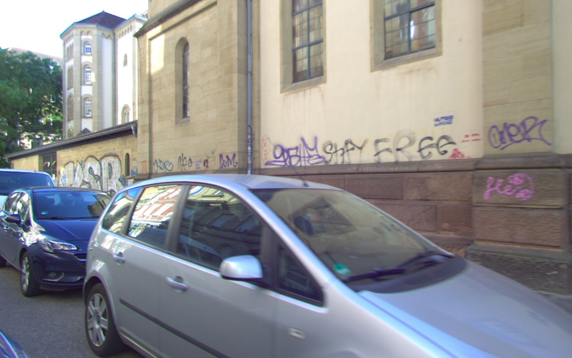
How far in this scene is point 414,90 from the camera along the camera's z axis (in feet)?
20.4

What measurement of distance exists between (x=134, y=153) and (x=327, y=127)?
28.5 ft

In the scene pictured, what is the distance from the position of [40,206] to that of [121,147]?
912cm

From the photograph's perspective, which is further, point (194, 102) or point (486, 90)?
point (194, 102)

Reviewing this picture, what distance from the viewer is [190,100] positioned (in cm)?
1017

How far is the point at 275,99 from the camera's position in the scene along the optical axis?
8523mm

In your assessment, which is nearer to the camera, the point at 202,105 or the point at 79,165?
the point at 202,105

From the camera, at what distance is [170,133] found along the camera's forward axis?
11013 mm

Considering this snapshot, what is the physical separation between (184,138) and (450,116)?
7.45m

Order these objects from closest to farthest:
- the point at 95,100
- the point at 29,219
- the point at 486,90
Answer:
the point at 486,90, the point at 29,219, the point at 95,100

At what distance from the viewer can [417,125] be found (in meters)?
6.20

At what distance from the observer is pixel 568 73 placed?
478 cm

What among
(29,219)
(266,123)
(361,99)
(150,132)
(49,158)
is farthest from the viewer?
(49,158)

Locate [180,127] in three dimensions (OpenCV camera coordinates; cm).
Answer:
(-317, -150, 1058)

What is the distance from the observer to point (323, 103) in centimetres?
753

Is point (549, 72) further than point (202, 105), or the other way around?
point (202, 105)

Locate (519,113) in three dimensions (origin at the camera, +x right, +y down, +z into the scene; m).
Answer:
(3.19, -0.86, 4.76)

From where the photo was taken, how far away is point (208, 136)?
9.63 metres

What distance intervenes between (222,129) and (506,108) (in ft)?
20.8

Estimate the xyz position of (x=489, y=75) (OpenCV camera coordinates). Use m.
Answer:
(2.92, -1.45, 5.02)

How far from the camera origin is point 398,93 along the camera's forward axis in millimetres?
6420

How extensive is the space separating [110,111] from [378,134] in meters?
30.4

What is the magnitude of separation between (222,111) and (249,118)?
778mm
